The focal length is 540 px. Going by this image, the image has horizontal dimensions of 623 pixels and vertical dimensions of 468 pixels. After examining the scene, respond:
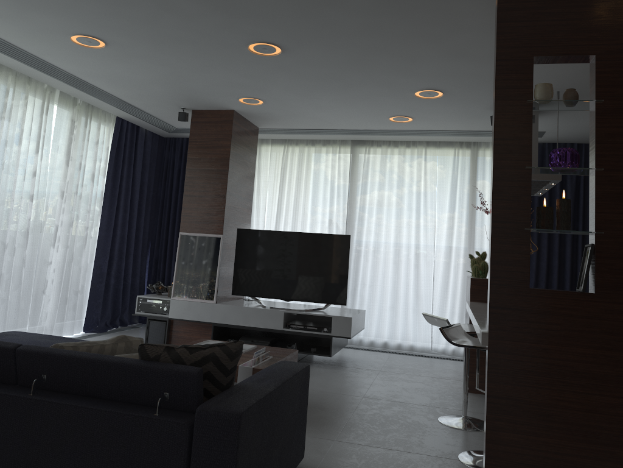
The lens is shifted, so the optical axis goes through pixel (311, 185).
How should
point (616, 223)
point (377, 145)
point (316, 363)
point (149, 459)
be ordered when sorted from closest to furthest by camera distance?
point (149, 459) → point (616, 223) → point (316, 363) → point (377, 145)

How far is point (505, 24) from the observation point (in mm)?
2689

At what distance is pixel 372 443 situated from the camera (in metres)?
3.14

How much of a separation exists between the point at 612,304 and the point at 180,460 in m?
1.92

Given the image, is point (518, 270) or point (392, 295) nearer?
point (518, 270)

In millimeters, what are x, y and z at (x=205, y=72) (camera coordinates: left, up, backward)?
(908, 976, -4621)

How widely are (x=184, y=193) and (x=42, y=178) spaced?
1398 mm

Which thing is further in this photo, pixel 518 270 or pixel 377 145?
pixel 377 145

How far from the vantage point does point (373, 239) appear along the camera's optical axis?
22.1 ft

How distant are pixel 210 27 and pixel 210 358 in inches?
92.9

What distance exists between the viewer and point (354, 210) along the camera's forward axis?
6.82 metres

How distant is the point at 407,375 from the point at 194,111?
3.51 meters

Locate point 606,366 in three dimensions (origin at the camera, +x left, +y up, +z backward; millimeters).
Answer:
(-1302, -795, -2369)

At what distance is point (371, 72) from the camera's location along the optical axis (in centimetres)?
433

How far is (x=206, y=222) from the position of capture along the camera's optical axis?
5.68 m

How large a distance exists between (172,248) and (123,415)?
18.0 ft

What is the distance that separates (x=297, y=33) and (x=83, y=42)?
1716 millimetres

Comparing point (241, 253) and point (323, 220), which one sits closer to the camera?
point (241, 253)

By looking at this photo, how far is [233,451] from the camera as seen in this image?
1.85 metres

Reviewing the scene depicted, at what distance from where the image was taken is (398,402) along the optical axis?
4089 mm

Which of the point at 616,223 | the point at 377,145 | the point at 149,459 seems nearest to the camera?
the point at 149,459

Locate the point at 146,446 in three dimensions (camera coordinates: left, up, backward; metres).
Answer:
(0.59, -0.94, -1.93)

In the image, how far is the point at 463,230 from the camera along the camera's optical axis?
6495 mm
